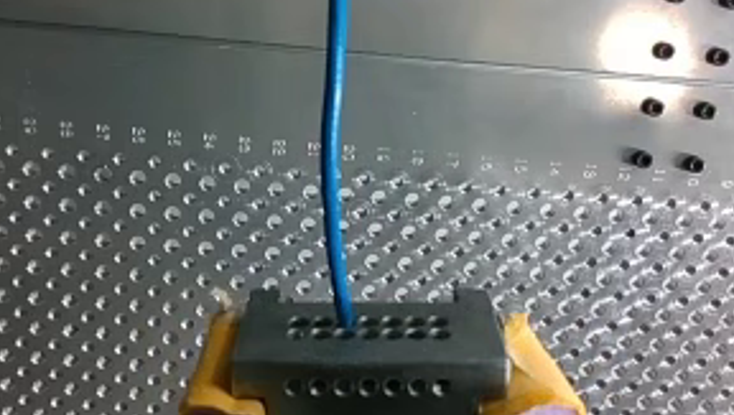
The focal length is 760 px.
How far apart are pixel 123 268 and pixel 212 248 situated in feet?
0.18

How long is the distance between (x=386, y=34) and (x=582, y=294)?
0.20m

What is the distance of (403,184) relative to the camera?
446 mm

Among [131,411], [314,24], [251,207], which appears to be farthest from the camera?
[131,411]

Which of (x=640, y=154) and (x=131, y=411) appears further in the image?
(x=131, y=411)

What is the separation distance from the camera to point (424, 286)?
1.524 ft

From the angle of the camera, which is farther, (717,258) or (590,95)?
(717,258)

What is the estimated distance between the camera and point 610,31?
16.75 inches

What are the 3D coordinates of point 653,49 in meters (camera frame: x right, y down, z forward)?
(0.157, -0.086, 0.428)

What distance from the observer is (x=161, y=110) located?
1.416ft

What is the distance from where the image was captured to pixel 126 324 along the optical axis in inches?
18.38

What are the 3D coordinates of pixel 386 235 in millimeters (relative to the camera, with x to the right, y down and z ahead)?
(11, 17, 455)

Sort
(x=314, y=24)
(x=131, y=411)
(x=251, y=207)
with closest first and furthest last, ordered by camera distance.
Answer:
1. (x=314, y=24)
2. (x=251, y=207)
3. (x=131, y=411)

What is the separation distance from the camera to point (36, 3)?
0.41 metres

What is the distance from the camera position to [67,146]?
436mm

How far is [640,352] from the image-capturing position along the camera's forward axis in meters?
0.48

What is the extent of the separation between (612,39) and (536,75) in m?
0.04

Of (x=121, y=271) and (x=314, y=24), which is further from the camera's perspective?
(x=121, y=271)

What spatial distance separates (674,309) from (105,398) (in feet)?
1.17

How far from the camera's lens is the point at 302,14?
0.42 metres

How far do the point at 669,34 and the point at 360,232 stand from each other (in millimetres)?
203

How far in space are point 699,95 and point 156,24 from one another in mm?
303

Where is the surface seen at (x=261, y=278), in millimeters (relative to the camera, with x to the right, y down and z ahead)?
(-64, 43, 460)
